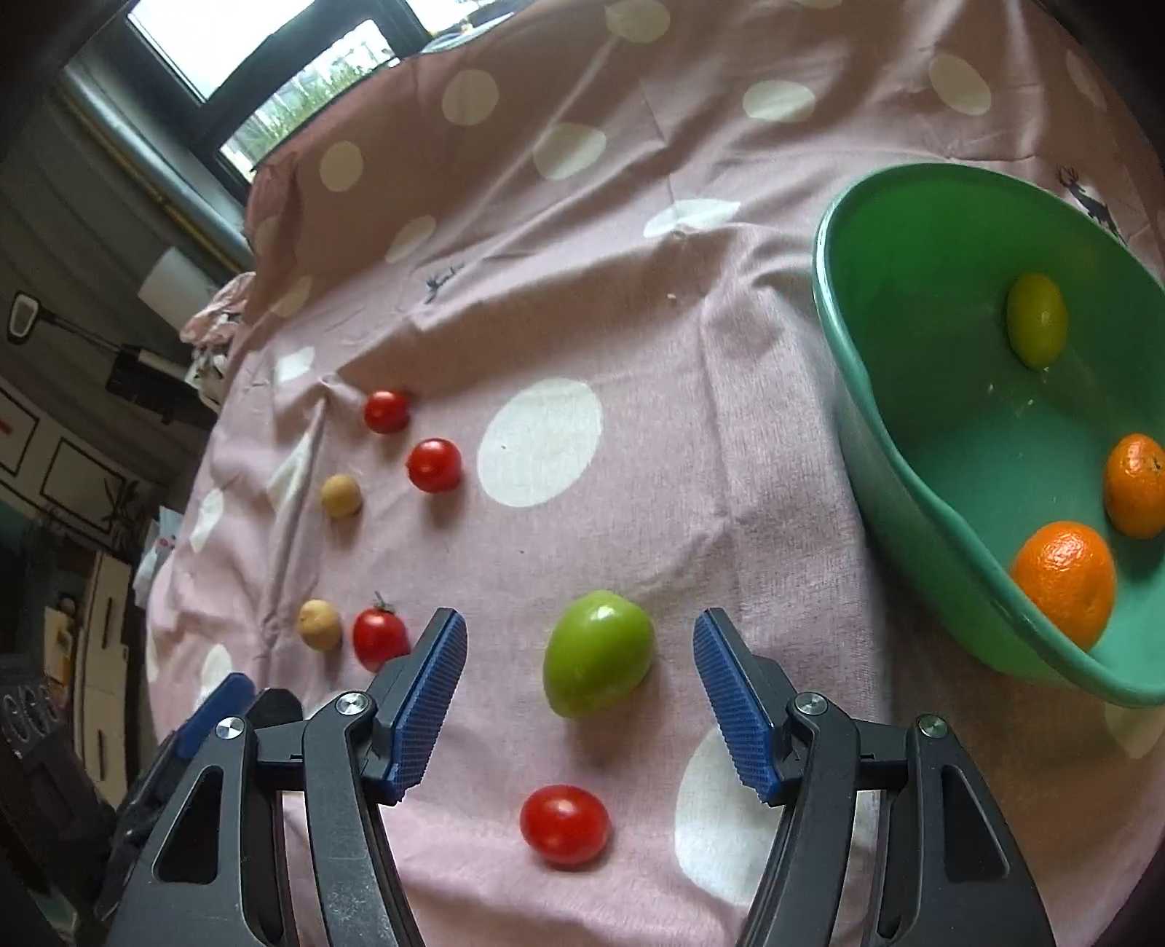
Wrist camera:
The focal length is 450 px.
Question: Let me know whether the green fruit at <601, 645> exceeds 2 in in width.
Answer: no

